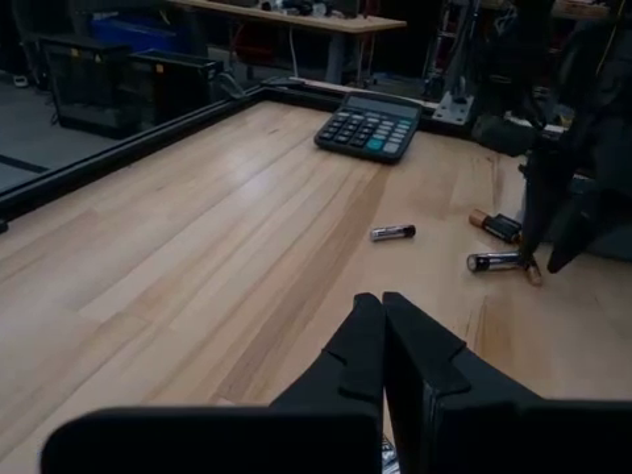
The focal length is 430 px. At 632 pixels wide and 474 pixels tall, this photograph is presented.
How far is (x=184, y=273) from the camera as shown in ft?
1.07

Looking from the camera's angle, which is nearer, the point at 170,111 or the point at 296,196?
the point at 296,196

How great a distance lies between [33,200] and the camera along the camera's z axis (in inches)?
15.32

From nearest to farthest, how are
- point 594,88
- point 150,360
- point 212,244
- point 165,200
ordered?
point 150,360 < point 594,88 < point 212,244 < point 165,200

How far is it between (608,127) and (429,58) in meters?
3.37

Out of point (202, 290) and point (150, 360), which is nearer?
point (150, 360)

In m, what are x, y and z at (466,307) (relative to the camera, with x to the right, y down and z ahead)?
(0.113, 0.053, 0.315)

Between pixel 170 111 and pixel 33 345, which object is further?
pixel 170 111

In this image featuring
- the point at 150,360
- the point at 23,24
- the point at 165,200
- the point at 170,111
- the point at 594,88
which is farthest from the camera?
the point at 23,24

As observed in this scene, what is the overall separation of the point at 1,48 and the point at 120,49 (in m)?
1.60

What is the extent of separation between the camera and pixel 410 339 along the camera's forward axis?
77mm

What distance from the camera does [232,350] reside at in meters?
0.27

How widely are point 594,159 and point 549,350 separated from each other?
0.13 m

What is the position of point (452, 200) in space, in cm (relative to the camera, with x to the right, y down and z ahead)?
(15.0, -4.0, 46.3)

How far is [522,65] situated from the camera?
0.53m

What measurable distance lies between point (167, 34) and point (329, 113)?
291.8 centimetres

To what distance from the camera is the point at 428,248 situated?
1.247ft

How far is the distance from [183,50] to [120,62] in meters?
0.75

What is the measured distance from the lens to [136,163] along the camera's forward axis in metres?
0.48

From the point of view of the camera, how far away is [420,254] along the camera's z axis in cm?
36.9

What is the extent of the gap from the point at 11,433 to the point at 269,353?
0.441ft

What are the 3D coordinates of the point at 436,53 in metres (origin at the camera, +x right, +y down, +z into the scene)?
(0.928, -1.414, 3.241)

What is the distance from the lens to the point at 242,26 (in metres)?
3.31
